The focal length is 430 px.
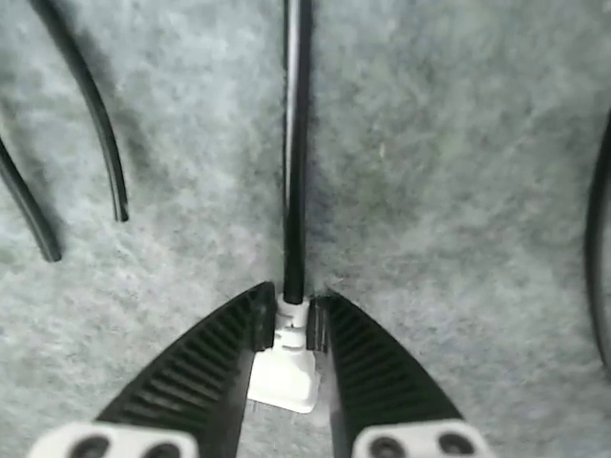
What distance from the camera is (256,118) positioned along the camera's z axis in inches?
3.98

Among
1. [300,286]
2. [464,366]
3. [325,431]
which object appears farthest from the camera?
[325,431]

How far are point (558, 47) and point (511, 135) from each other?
0.020 m

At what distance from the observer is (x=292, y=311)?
122 millimetres

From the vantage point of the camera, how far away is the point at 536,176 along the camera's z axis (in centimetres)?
10.5

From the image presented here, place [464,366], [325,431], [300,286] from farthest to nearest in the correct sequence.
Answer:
[325,431]
[464,366]
[300,286]

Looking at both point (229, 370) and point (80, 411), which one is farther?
point (80, 411)

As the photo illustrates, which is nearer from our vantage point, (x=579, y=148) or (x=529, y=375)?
(x=579, y=148)

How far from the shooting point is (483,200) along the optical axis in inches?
4.28

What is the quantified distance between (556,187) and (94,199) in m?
0.117

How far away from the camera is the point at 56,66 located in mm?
98

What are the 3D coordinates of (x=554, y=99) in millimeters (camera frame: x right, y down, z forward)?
(55, -27, 95)

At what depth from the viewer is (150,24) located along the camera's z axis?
0.092 m

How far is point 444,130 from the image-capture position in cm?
10.0

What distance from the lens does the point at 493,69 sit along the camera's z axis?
9.2 centimetres

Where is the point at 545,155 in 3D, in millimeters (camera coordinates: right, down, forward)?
(57, -16, 102)

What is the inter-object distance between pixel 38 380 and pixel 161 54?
127 millimetres

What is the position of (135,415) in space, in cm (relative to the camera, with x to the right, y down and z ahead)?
(-3.0, 3.5, 7.9)

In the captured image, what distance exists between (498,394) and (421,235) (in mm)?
72

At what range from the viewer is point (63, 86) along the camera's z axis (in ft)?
0.328

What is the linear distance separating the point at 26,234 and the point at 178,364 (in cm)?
6.5

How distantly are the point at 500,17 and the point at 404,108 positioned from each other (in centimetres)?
2.5

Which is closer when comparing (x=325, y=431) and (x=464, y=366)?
(x=464, y=366)
